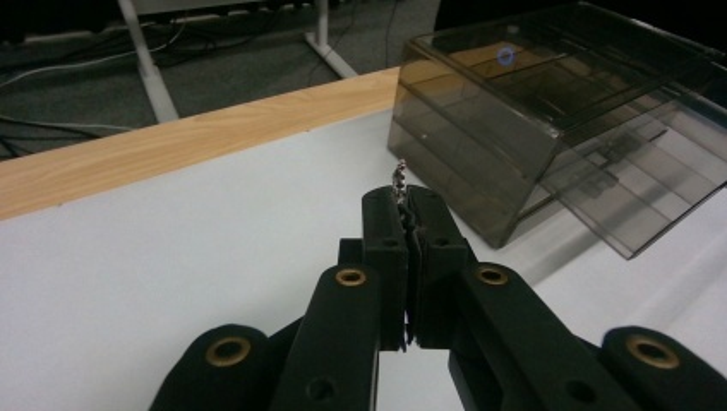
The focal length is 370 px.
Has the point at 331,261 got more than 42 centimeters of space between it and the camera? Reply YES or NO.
NO
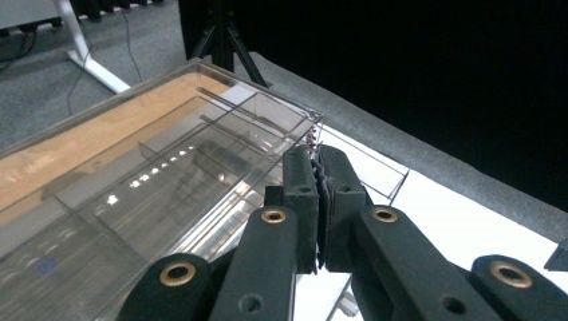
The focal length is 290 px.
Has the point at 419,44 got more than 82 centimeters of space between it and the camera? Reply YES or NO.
YES
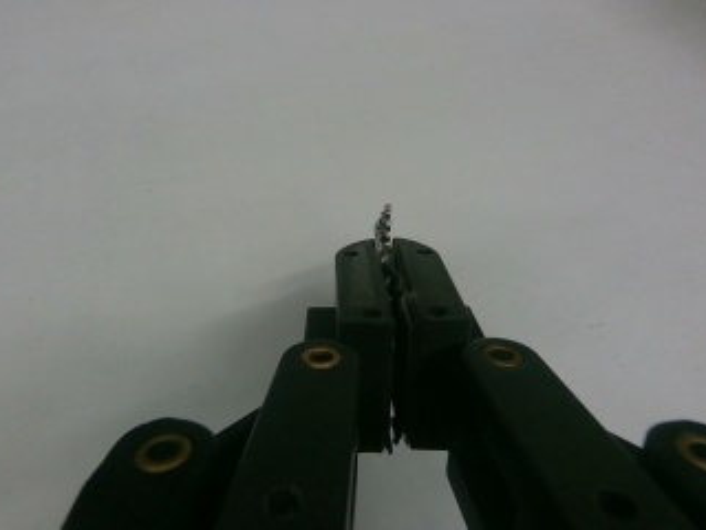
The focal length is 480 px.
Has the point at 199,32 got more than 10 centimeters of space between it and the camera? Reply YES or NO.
YES
